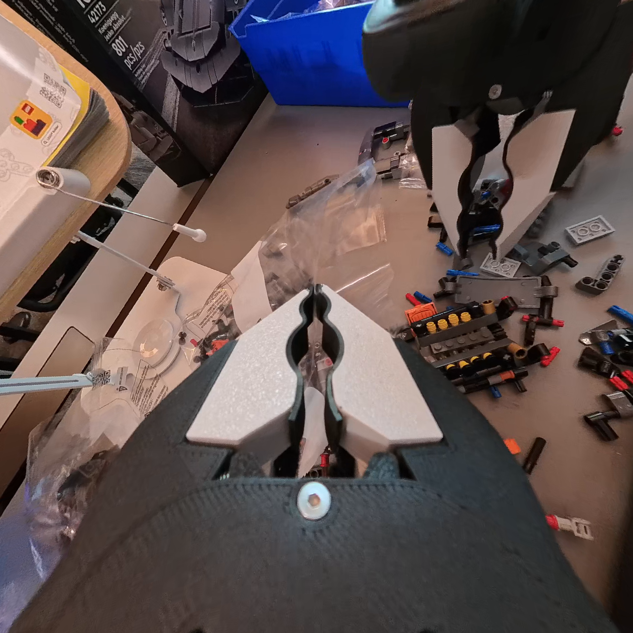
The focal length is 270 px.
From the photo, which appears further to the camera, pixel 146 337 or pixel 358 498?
pixel 146 337

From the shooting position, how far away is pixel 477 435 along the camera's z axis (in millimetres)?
64

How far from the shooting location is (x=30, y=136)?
162 millimetres

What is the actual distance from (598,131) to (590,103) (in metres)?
0.013

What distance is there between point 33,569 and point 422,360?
45.7 cm

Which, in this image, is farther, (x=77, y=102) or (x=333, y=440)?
(x=77, y=102)

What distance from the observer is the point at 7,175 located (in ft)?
0.525

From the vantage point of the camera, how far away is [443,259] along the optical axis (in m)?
0.241

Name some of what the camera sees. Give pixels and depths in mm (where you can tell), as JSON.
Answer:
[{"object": "assembly", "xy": [462, 342], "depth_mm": 185}, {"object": "instruction booklet", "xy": [37, 113], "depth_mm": 161}, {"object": "clear plastic bag", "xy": [328, 233]}, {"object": "blue bin", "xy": [308, 58], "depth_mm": 324}, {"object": "dark lego box", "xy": [164, 68], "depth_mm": 325}]

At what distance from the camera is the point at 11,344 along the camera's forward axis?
173.7 centimetres

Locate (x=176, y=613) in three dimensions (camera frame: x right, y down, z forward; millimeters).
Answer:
(-20, 42, 38)

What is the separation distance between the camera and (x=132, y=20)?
28.7 cm

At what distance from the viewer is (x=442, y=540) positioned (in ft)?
0.145

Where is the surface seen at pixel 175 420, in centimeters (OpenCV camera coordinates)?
(-3.6, 2.7, 6.8)

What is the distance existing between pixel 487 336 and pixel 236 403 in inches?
6.96

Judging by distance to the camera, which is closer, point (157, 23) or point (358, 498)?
point (358, 498)

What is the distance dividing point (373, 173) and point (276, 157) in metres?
0.165

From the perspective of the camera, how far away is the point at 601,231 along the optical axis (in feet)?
0.657
